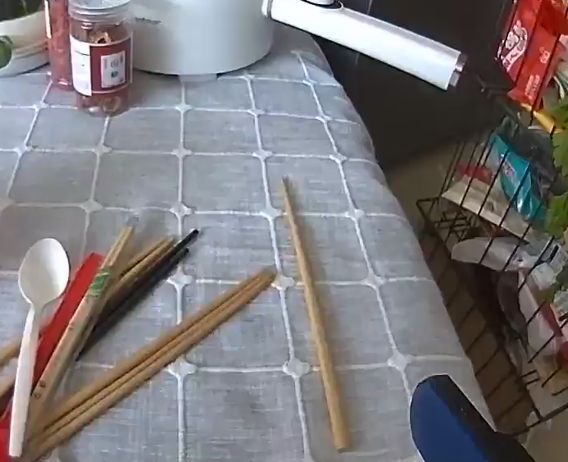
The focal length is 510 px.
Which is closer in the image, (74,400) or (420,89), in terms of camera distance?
(74,400)

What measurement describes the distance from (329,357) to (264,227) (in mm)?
121

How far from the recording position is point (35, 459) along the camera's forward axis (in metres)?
0.233

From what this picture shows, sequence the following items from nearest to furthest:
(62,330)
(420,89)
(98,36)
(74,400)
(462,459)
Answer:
(462,459) < (74,400) < (62,330) < (98,36) < (420,89)

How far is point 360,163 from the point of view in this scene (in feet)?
1.527

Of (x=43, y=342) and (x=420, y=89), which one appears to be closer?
(x=43, y=342)

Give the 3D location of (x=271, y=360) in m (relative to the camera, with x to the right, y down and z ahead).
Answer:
(-0.007, 0.082, 0.313)

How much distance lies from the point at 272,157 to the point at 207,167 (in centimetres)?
6.0

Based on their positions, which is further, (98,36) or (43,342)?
(98,36)

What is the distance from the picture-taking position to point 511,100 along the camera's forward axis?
0.426 m

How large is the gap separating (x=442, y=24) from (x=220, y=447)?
729 mm

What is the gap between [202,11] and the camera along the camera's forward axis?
452 millimetres

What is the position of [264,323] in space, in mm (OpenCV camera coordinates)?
(-12, 61, 332)

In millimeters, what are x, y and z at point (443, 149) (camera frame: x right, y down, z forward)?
(354, -175, 1063)

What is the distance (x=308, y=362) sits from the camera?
1.034ft

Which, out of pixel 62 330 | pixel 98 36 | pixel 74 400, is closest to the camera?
pixel 74 400

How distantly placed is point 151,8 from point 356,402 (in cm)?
38.9

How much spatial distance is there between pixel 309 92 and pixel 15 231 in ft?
1.115

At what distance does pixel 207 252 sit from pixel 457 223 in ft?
1.093

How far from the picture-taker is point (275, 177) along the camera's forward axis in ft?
1.420

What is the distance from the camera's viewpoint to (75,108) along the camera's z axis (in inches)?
17.99

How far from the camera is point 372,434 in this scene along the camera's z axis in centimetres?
28.4

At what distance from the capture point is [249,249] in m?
0.375
